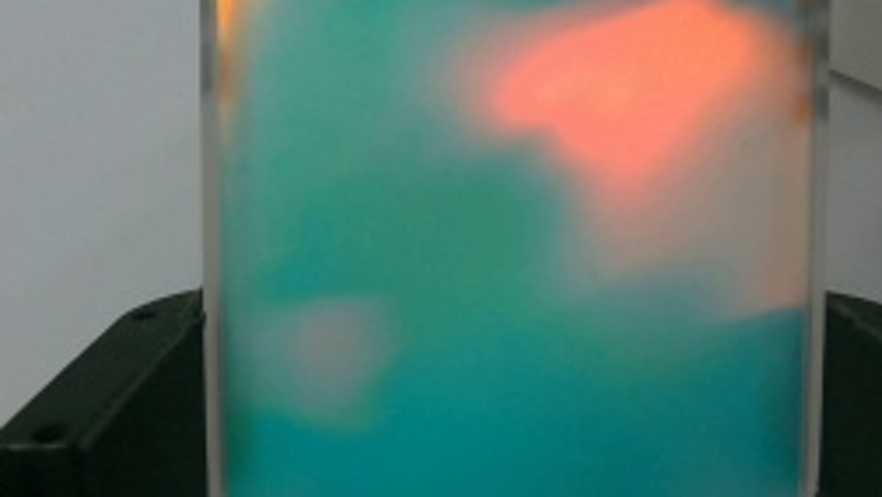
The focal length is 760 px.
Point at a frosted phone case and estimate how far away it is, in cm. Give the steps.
Position in the image: (509, 162)
Edge pixels: (208, 280), (806, 280)
Apparent size = 806 - 208 = 598 px
True size: about 6.1 cm
Depth = focal length * true size / apparent size = 760 * 6.1 / 598 = 7.8 cm
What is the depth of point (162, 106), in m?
0.280
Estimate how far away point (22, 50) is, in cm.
30.5
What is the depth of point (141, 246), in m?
0.238
